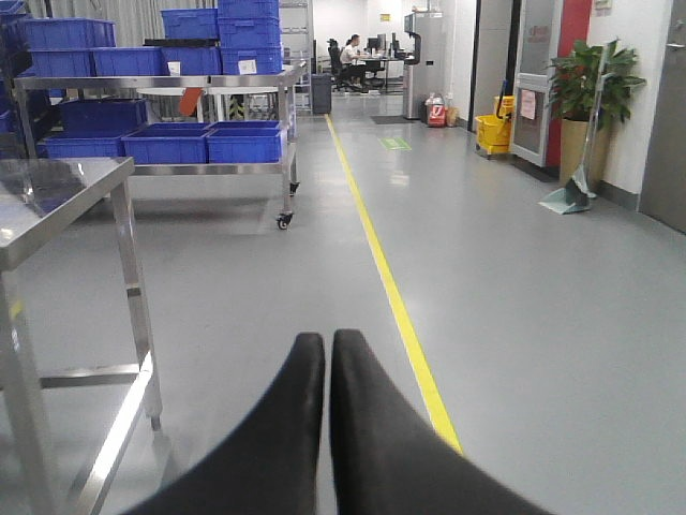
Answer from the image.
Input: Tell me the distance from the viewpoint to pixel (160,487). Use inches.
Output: 51.0 in
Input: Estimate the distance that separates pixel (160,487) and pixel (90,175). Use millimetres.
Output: 768 mm
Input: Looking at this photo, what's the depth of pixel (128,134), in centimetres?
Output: 310.9 cm
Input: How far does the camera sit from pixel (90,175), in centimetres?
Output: 110.0 cm
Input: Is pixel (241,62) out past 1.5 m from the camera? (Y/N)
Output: Y
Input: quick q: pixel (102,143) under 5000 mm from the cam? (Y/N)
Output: Y
